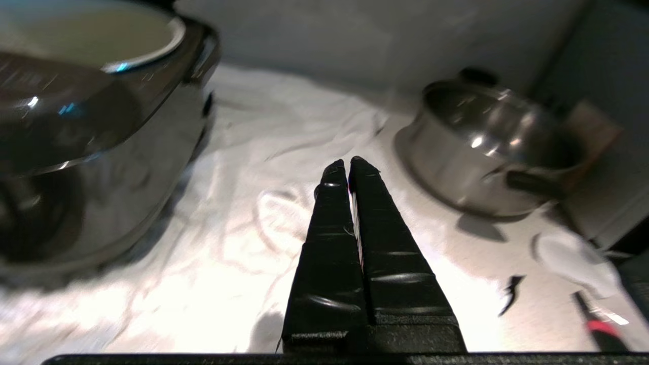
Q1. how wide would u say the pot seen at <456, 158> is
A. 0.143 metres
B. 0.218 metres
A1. B.

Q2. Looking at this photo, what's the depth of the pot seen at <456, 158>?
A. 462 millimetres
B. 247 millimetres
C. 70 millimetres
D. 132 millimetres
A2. A.

